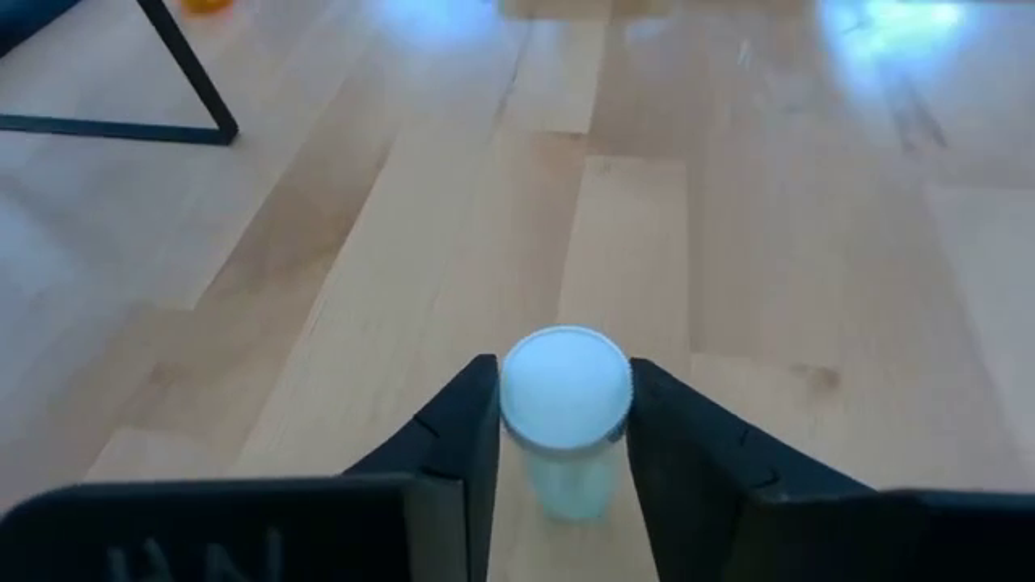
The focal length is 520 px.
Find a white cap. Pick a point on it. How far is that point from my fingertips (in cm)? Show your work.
Where the fingertips would meet: pixel (570, 387), depth ≈ 11.0 cm
White cap: pixel (566, 385), depth ≈ 10.1 cm
Forward = object depth − fingertip depth = 10.1 − 11.0 = -0.9 cm
Right of the fingertips ≈ -0.2 cm
Down from the fingertips ≈ -0.2 cm
Total distance = √(forward² + right² + down²) = √((-0.9)² + (-0.2)² + (-0.2)²) = 0.9 cm
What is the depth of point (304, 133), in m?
0.268
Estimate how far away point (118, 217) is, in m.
0.238
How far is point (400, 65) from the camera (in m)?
0.302
